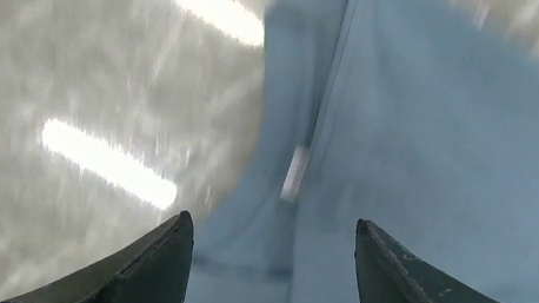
If you counted objects on each side of the photo's vertical midline, which side's count, left or right, would include the cloth at (513, 180)? -> right
Where should a robot be, right or left of the cloth at (513, 180), to push it away from the side edge of the picture it's nearest? -> right
